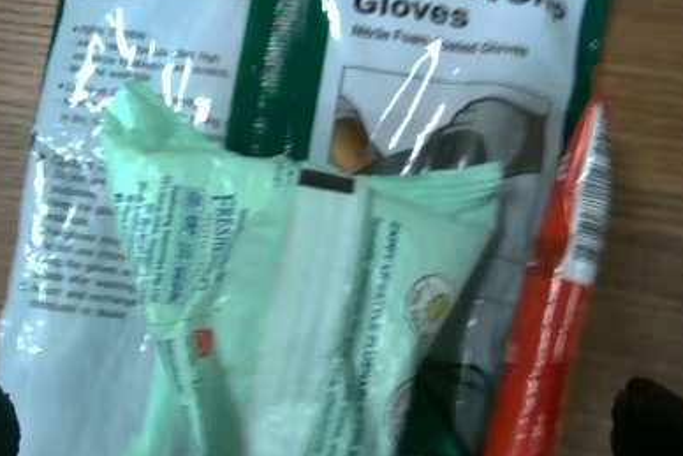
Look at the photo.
<question>To decrease the gap between the barcode and the pale green packet located at x=301, y=263 by moving only the barcode, do I sweep it right or left in the image?</question>
<answer>left</answer>
<question>For the barcode to have a smaller x coordinate than the pale green packet located at x=301, y=263, which way must the x-axis increase across the image: left or right?</question>
<answer>left</answer>
